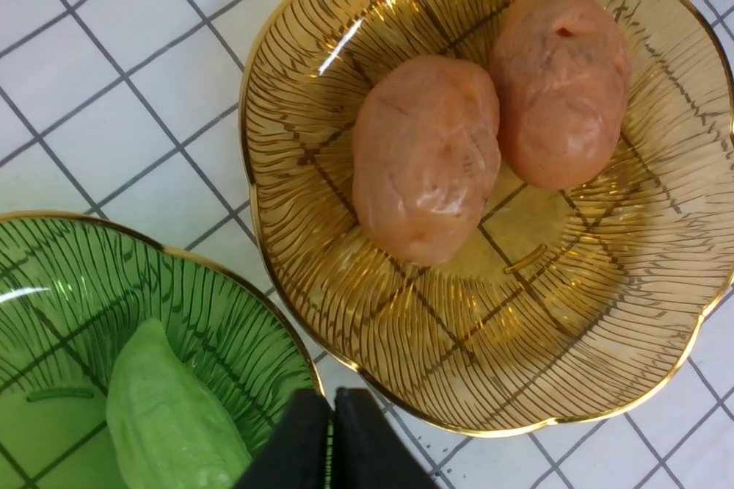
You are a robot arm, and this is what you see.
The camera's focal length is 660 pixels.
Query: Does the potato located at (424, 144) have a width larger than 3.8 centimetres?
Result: yes
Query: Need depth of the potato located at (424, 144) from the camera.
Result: I'd estimate 27.2 centimetres.
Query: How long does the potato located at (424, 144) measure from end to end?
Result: Roughly 9.1 centimetres.
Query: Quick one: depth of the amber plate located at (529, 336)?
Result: I'd say 33.9 centimetres.
